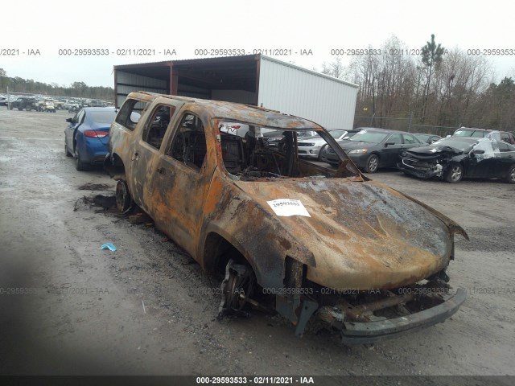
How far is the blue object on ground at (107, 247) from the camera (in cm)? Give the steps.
Endpoints: (100, 246), (116, 249)
True size ≈ 19.6 cm
Size in pixels = sqrt((116 - 100)^2 + (249 - 246)^2) = 16 px
Focal length ≈ 370 px
Depth = focal length * true size / size in pixels = 370 * 19.6 / 16 = 453.3 cm
